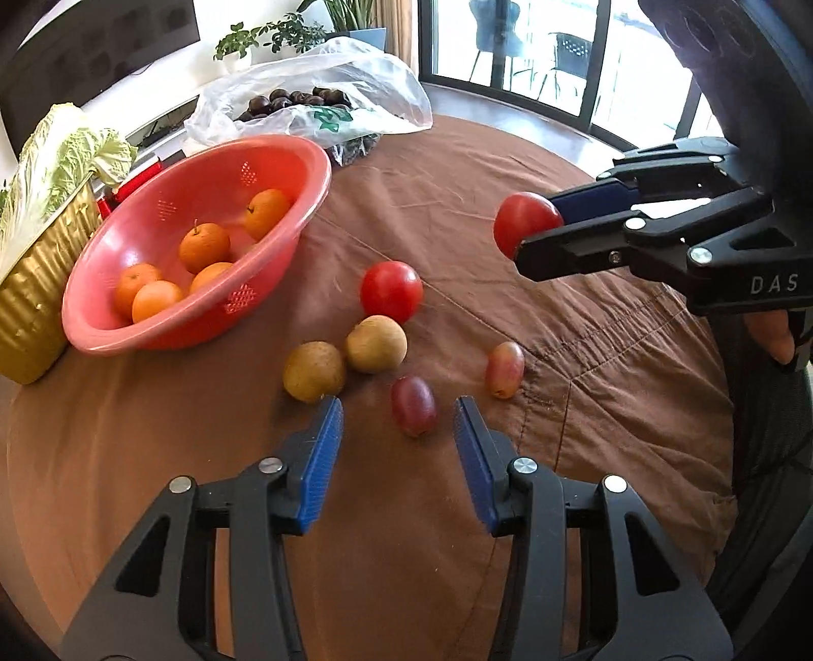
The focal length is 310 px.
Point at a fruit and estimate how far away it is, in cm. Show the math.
Location: (391, 285)
Edge pixels: (362, 283), (422, 298)
Apparent span = √((422 − 362)² + (298 − 283)²) = 62 px
Real span ≈ 2.9 cm
Distance = focal length × real span ÷ apparent span = 310 × 2.9 ÷ 62 = 14.5 cm
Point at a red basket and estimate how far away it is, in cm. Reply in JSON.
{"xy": [210, 186], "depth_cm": 20.4}
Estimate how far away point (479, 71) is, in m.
1.830
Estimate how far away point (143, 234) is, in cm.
17.9
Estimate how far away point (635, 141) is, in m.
1.339
